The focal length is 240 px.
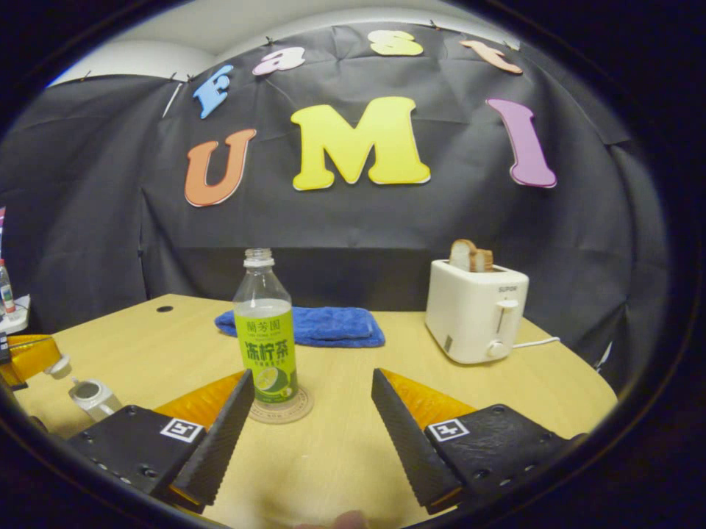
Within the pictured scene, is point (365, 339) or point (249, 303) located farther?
point (365, 339)

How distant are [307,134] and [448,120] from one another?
0.41 meters

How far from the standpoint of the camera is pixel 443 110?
474 millimetres

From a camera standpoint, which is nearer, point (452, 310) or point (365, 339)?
point (452, 310)

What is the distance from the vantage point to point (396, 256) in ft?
1.82

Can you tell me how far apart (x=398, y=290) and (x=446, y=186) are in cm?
31.3

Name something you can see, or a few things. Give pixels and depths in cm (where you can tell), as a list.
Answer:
- clear water bottle (265, 338)
- white toaster (475, 316): 30.6 cm
- round coaster (284, 413): 21.5 cm
- teapot lid (60, 365)
- folded blue towel (321, 325): 46.1 cm
- open white teapot (93, 397)

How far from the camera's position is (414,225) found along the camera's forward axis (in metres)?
0.53

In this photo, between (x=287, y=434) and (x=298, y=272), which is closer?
(x=287, y=434)

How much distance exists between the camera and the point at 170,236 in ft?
2.36

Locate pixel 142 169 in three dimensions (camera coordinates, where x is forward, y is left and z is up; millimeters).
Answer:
(722, 1021, 570)

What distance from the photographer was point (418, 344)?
42.3 cm

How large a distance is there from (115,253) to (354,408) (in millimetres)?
1151

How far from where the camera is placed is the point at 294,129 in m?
0.59

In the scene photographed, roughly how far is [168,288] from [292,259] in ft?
2.17

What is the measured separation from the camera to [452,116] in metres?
0.47

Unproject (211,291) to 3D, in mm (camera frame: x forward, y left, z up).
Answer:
(710, 491, -106)

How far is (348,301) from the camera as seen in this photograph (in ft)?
2.02
